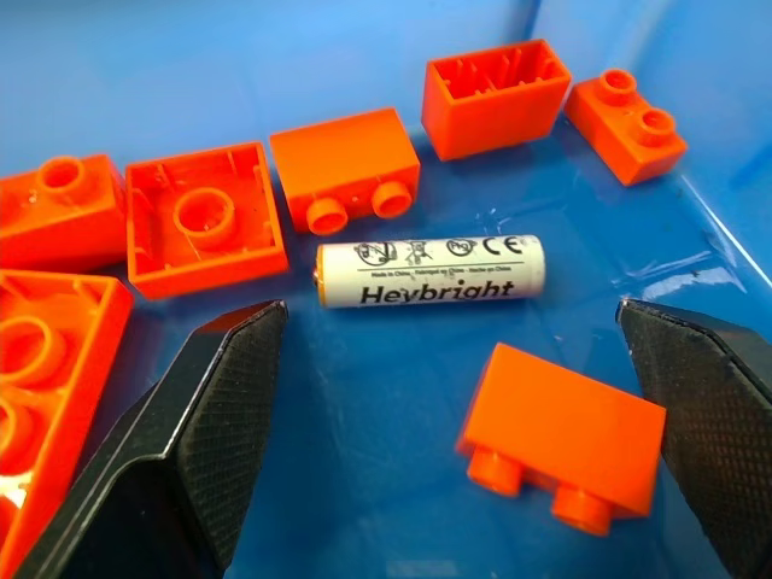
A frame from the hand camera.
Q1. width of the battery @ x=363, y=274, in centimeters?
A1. 1.3 centimeters

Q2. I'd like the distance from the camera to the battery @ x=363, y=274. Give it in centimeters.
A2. 10.1 centimeters

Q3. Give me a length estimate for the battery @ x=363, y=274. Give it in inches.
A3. 2.0 inches

